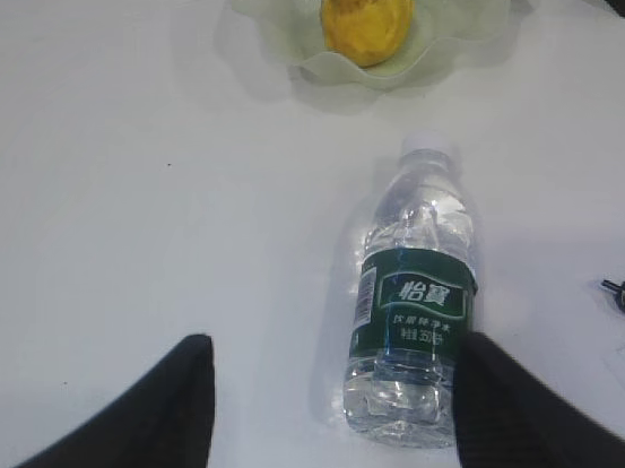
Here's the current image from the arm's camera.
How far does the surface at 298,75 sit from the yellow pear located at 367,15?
About 0.078 meters.
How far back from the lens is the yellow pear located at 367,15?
About 0.386 meters.
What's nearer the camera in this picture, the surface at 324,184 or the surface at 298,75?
The surface at 324,184.
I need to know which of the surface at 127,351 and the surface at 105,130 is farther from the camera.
The surface at 105,130.
